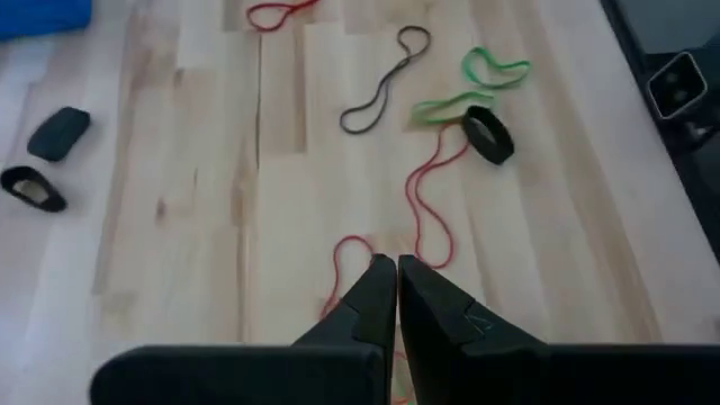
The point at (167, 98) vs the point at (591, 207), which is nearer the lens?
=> the point at (591, 207)
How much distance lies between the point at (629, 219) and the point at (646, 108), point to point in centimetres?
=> 11.7 centimeters
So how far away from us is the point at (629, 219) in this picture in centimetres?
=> 29.7 centimeters
